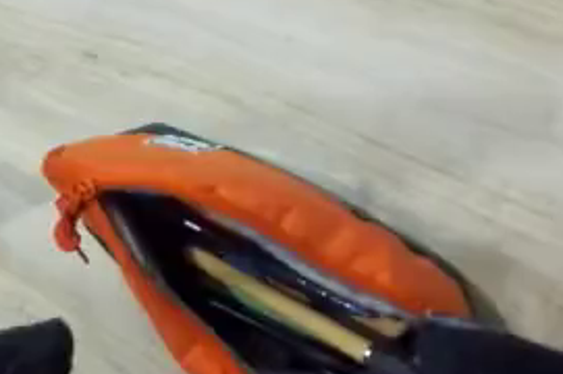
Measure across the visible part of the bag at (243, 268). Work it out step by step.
Real size ≈ 9.7 cm
Endpoints: (185, 371), (296, 176)
Size in pixels = √((296 − 185)² + (371 − 176)²) = 224 px
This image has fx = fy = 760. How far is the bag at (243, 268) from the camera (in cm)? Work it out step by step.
Distance = focal length × real size ÷ size in pixels = 760 × 9.7 ÷ 224 = 32.9 cm
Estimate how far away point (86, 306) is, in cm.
45.5
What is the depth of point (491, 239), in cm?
36.0
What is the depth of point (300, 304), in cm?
34.3
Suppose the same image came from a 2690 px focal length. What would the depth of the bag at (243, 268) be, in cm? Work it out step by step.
Distance = focal length × real size ÷ size in pixels = 2690 × 9.7 ÷ 224 = 116.5 cm
